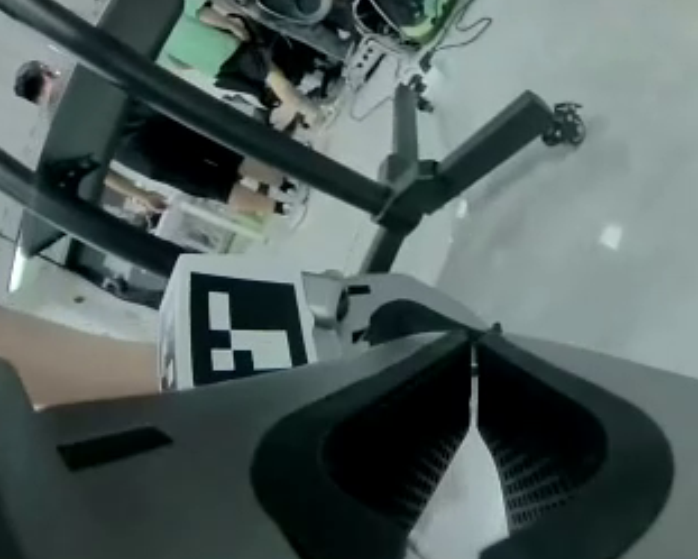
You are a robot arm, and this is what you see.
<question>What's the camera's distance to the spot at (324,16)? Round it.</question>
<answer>Roughly 1.76 m.</answer>
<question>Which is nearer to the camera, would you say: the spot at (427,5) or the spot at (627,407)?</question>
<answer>The spot at (627,407), I think.</answer>
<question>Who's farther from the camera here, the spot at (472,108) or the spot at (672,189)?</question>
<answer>It would be the spot at (472,108).</answer>
